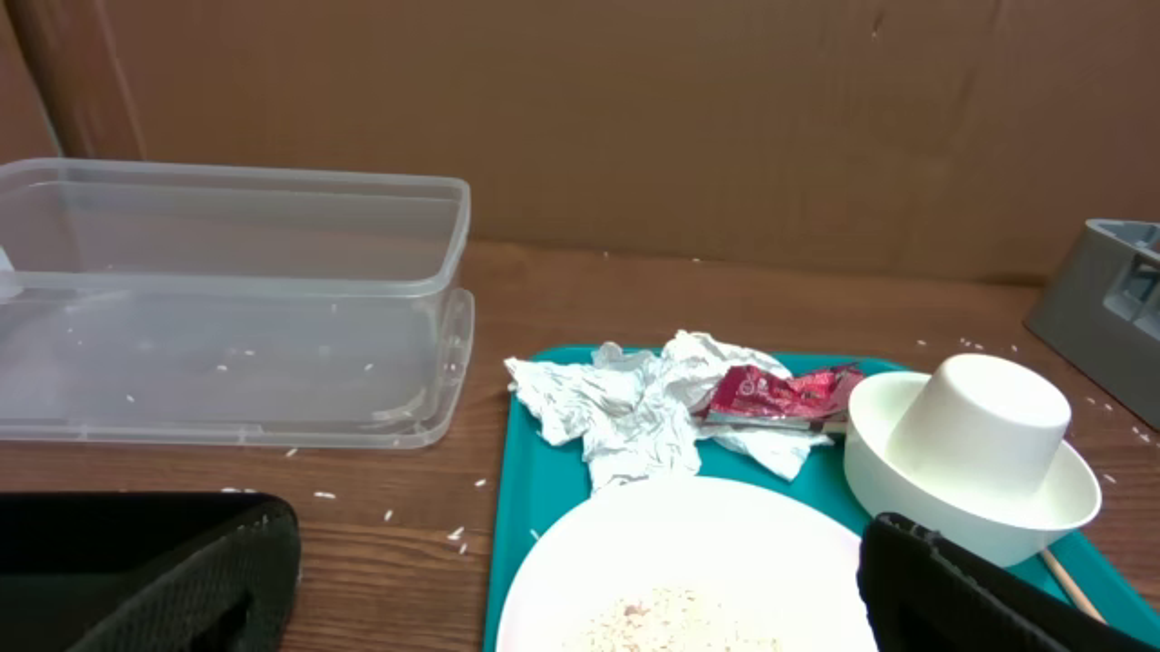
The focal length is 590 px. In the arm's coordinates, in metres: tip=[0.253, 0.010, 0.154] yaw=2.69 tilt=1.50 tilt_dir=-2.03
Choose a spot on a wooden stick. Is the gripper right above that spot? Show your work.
Wooden stick: pixel (1064, 580)
Going straight down, the gripper lands: below the image
Error right in the image ≈ 0.258 m
Error up in the image ≈ 0.123 m
Image right, in the arm's axes = (cos(yaw), sin(yaw)) = (cos(2.69), sin(2.69)) = (-0.900, 0.436)
Image up, in the arm's axes = (-sin(yaw), cos(yaw)) = (-0.436, -0.900)
Move = error right × image right + error up × image up = 0.258 × (-0.900, 0.436) + 0.123 × (-0.436, -0.900) = (-0.286, 0.002) m
Goal = tip + move = (0.253, 0.010) + (-0.286, 0.002) = (-0.033, 0.012) m
Distance to move = √((-0.286)² + 0.002²) = 0.286 m
Lined up (within 0.02 m)? 0.286 ≥ 0.02, so no
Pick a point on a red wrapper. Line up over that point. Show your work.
Red wrapper: pixel (758, 399)
Going straight down, the gripper lands: below the image
Error right in the image ≈ 0.117 m
Error up in the image ≈ 0.211 m
Image right, in the arm's axes = (cos(yaw), sin(yaw)) = (cos(2.69), sin(2.69)) = (-0.900, 0.436)
Image up, in the arm's axes = (-sin(yaw), cos(yaw)) = (-0.436, -0.900)
Move = error right × image right + error up × image up = 0.117 × (-0.900, 0.436) + 0.211 × (-0.436, -0.900) = (-0.197, -0.139) m
Goal = tip + move = (0.253, 0.010) + (-0.197, -0.139) = (0.056, -0.129) m
Distance to move = √((-0.197)² + (-0.139)²) = 0.241 m
Lined up already (within 0.02 m)? 0.241 ≥ 0.02, so no
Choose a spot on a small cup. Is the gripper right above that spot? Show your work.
Small cup: pixel (981, 428)
Going straight down, the gripper lands: below the image
Error right in the image ≈ 0.198 m
Error up in the image ≈ 0.148 m
Image right, in the arm's axes = (cos(yaw), sin(yaw)) = (cos(2.69), sin(2.69)) = (-0.900, 0.436)
Image up, in the arm's axes = (-sin(yaw), cos(yaw)) = (-0.436, -0.900)
Move = error right × image right + error up × image up = 0.198 × (-0.900, 0.436) + 0.148 × (-0.436, -0.900) = (-0.243, -0.047) m
Goal = tip + move = (0.253, 0.010) + (-0.243, -0.047) = (0.010, -0.037) m
Distance to move = √((-0.243)² + (-0.047)²) = 0.248 m
Lined up (within 0.02 m)? 0.248 ≥ 0.02, so no
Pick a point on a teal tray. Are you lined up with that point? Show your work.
Teal tray: pixel (541, 468)
Going straight down, the gripper lands: below the image
Error right in the image ≈ -0.007 m
Error up in the image ≈ 0.183 m
Image right, in the arm's axes = (cos(yaw), sin(yaw)) = (cos(2.69), sin(2.69)) = (-0.900, 0.436)
Image up, in the arm's axes = (-sin(yaw), cos(yaw)) = (-0.436, -0.900)
Move = error right × image right + error up × image up = -0.007 × (-0.900, 0.436) + 0.183 × (-0.436, -0.900) = (-0.073, -0.168) m
Goal = tip + move = (0.253, 0.010) + (-0.073, -0.168) = (0.180, -0.158) m
Distance to move = √((-0.073)² + (-0.168)²) = 0.183 m
Lined up (within 0.02 m)? 0.183 ≥ 0.02, so no
